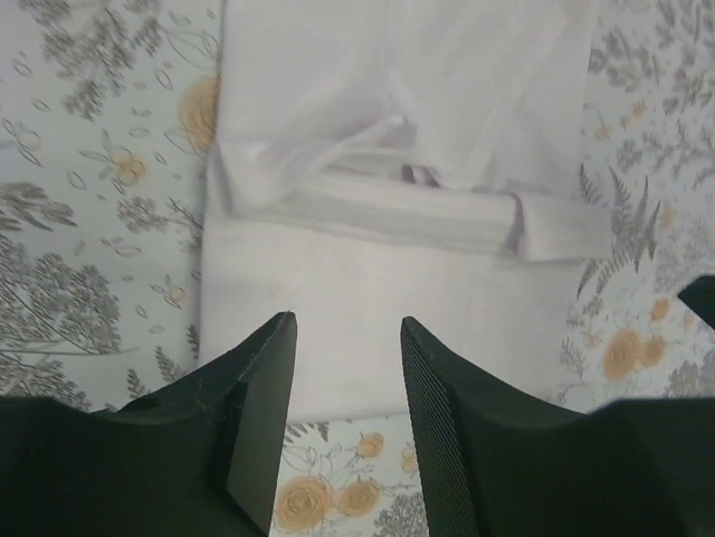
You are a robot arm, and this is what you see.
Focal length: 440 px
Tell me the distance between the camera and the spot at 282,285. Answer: 24.7 centimetres
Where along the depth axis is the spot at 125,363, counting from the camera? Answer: 22.4 centimetres
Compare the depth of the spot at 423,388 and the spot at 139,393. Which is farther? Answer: The spot at 139,393
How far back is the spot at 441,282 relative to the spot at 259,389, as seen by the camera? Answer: 18.4 centimetres
